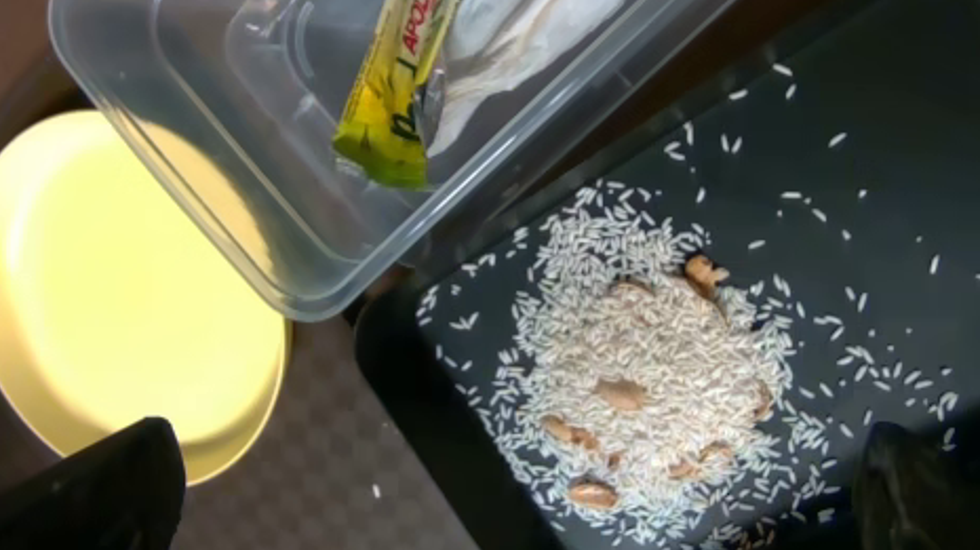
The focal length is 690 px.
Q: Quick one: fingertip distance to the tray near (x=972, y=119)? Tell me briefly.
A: The tray near (x=972, y=119) is 22.3 cm away.
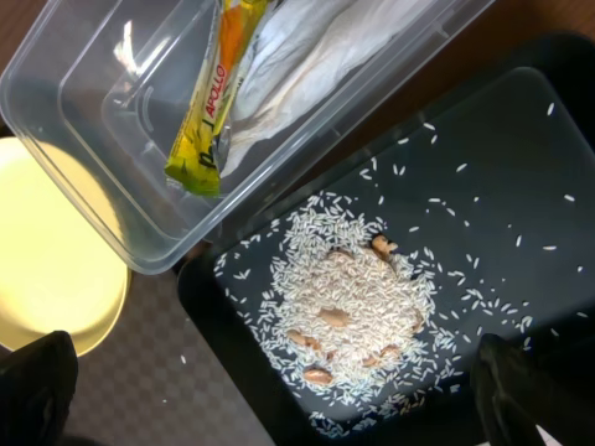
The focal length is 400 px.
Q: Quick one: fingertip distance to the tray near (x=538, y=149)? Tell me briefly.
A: The tray near (x=538, y=149) is 22.3 cm away.
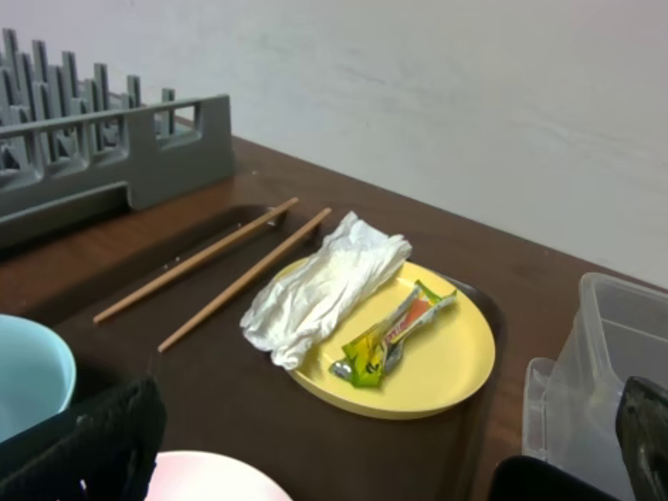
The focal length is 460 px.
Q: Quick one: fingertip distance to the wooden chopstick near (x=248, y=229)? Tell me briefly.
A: The wooden chopstick near (x=248, y=229) is 37.6 cm away.
